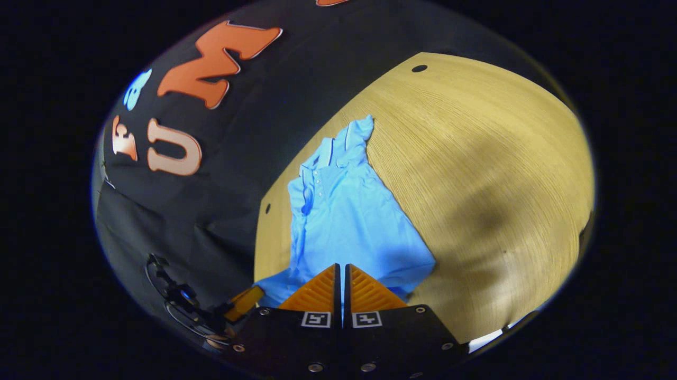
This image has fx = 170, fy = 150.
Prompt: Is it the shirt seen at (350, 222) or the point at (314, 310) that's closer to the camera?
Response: the point at (314, 310)

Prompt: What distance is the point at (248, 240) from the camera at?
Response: about 787 mm

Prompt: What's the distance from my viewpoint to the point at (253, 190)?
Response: about 778 mm

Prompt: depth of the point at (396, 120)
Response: about 303 mm

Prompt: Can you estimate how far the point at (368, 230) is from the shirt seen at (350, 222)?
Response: about 46 mm

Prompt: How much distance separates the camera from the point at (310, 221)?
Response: about 376 mm

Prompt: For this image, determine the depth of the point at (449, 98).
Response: about 212 mm

